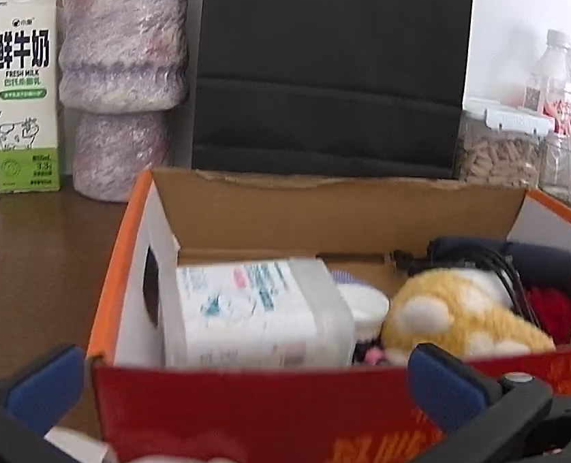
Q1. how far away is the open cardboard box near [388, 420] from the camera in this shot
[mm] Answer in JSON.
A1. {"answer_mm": 187}

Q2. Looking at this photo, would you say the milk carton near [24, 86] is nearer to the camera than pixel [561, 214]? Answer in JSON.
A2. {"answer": false}

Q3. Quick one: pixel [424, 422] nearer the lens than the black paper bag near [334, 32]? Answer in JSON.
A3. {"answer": true}

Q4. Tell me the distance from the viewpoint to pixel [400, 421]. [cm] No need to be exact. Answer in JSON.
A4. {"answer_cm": 19}

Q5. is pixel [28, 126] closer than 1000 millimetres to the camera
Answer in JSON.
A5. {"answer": true}

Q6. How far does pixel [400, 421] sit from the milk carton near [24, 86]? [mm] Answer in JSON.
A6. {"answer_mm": 474}

